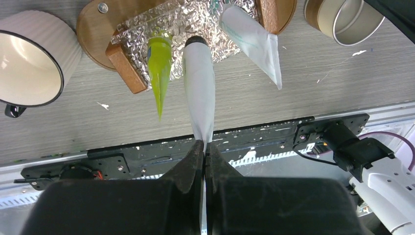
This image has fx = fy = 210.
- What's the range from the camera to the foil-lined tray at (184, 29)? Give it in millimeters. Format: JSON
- {"result_mm": 235}
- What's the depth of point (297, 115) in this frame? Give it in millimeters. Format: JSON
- {"result_mm": 497}
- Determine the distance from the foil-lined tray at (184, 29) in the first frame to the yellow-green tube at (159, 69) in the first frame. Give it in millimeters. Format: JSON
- {"result_mm": 75}
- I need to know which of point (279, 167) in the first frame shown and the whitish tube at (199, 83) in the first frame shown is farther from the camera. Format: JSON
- {"result": "point (279, 167) in the first frame shown"}
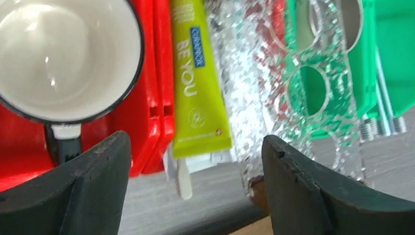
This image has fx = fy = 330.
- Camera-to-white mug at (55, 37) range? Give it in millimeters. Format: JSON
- {"result_mm": 182}
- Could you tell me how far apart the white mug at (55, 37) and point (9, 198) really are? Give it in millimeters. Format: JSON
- {"result_mm": 134}
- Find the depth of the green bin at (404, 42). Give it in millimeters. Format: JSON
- {"result_mm": 422}
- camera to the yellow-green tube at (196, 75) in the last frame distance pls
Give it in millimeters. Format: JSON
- {"result_mm": 230}
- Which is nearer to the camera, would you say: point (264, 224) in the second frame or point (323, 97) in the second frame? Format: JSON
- {"result": "point (323, 97) in the second frame"}
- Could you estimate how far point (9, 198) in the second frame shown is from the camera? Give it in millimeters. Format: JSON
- {"result_mm": 71}
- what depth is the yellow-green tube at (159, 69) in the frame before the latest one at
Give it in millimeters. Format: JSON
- {"result_mm": 186}
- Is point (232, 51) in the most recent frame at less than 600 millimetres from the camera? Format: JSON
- {"result": true}
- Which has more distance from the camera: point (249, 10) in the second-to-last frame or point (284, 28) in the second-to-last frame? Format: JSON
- {"result": "point (284, 28) in the second-to-last frame"}
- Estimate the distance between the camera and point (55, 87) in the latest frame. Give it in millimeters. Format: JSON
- {"result_mm": 186}
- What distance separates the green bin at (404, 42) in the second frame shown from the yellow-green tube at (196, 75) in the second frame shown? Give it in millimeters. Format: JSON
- {"result_mm": 331}
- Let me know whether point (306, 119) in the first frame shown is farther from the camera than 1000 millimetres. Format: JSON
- {"result": false}
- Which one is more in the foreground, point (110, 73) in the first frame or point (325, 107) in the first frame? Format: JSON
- {"result": "point (110, 73) in the first frame"}
